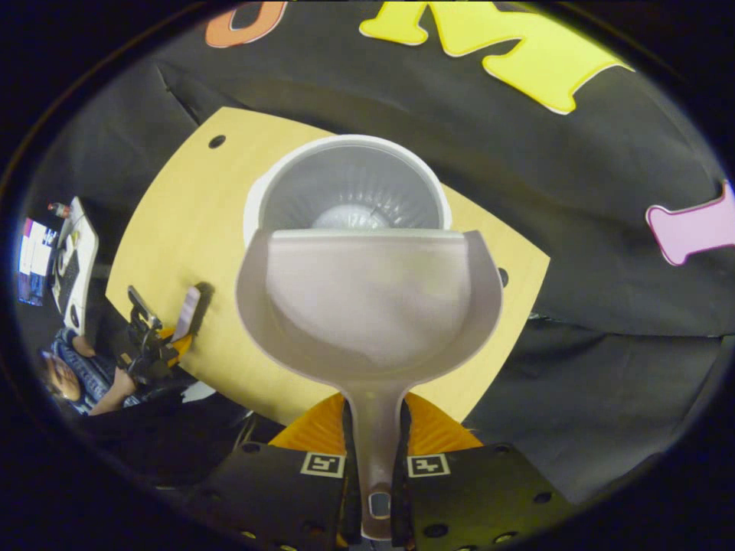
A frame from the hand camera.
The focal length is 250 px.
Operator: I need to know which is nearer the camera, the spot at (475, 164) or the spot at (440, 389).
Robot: spot at (475, 164)
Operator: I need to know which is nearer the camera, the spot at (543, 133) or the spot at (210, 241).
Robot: spot at (543, 133)
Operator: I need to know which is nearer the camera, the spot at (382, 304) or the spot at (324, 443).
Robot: spot at (324, 443)
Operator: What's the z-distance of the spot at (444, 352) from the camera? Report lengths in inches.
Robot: 6
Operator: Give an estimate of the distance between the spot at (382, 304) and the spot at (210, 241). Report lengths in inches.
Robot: 19
